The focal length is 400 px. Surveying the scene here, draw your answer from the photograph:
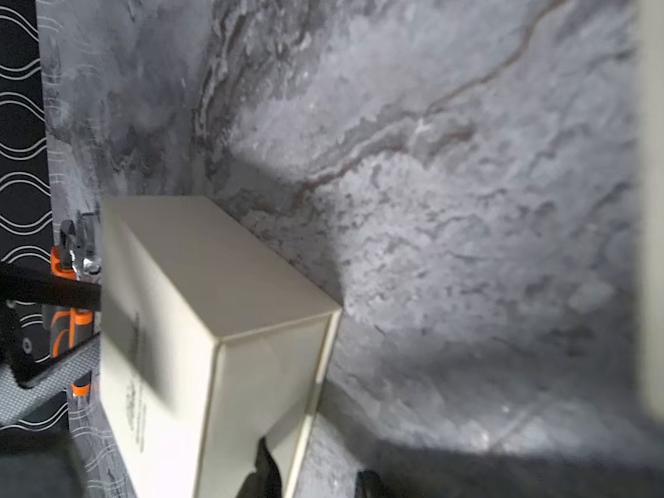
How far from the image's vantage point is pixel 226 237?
0.396ft

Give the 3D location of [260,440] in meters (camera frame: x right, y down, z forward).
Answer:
(-0.018, 0.045, 0.098)

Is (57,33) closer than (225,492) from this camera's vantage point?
No

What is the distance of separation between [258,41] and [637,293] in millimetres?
108

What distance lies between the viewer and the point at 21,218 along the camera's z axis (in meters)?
0.47

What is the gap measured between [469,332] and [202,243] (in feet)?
0.25

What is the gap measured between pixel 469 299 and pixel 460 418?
2.2 cm

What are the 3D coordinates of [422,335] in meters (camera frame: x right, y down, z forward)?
(0.018, 0.017, 0.083)

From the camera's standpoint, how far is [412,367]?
8.5 cm

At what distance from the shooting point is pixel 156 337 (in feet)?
0.33

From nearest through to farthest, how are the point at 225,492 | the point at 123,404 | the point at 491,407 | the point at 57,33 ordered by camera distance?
the point at 491,407 < the point at 225,492 < the point at 123,404 < the point at 57,33

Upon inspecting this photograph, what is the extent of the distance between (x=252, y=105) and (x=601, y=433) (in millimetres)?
111

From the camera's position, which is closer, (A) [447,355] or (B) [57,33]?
(A) [447,355]

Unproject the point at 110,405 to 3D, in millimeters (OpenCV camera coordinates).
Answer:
(-80, 52, 139)

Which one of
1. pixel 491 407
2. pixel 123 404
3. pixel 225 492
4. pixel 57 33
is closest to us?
pixel 491 407

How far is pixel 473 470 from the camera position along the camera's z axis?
0.08m

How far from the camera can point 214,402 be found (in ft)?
0.27

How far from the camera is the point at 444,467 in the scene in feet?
0.27

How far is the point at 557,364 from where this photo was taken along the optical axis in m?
0.07

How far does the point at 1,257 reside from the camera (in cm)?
45.7

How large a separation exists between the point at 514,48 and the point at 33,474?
121 mm

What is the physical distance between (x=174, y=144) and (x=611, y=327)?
0.16 m
